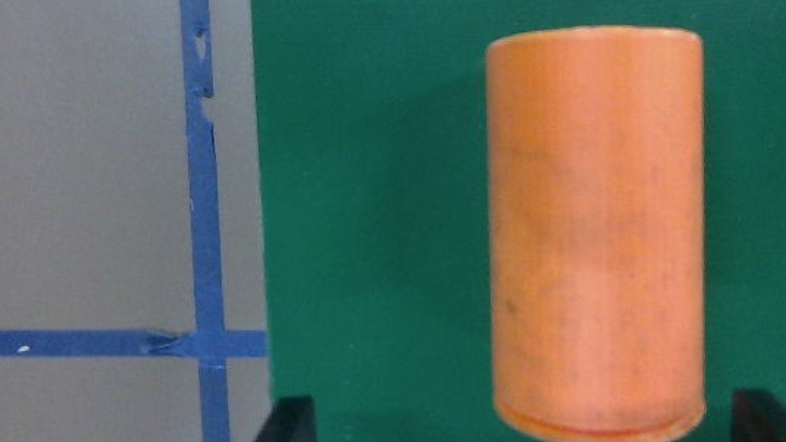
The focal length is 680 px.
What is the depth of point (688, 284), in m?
0.143
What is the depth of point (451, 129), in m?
0.167
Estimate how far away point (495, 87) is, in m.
0.147
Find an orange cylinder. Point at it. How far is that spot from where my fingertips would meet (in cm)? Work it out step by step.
Where the fingertips would meet: pixel (518, 408), depth ≈ 16.0 cm
Orange cylinder: pixel (594, 107), depth ≈ 13.3 cm
Forward = object depth - fingertip depth = 13.3 - 16.0 = -2.7 cm
Right of the fingertips ≈ 1.3 cm
Down from the fingertips ≈ -6.8 cm
Total distance = √(forward² + right² + down²) = √((-2.7)² + 1.3² + (-6.8)²) = 7.4 cm
